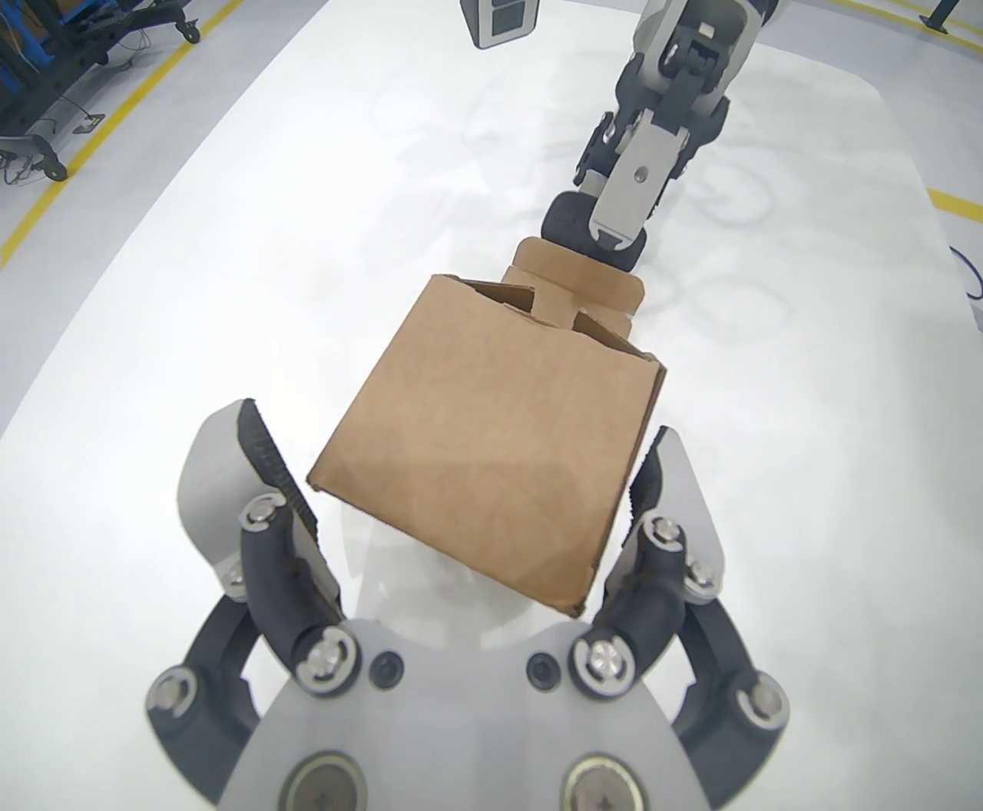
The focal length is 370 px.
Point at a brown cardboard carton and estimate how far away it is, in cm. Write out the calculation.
Position in the image: (493, 429)
Opposite edges: (377, 363), (622, 489)
Apparent span = √((622 − 377)² + (489 − 363)²) = 276 px
True span ≈ 8.1 cm
Distance = focal length × true span ÷ apparent span = 370 × 8.1 ÷ 276 = 10.9 cm
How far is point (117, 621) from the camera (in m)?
0.155
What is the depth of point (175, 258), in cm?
23.3
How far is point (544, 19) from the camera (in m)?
0.343
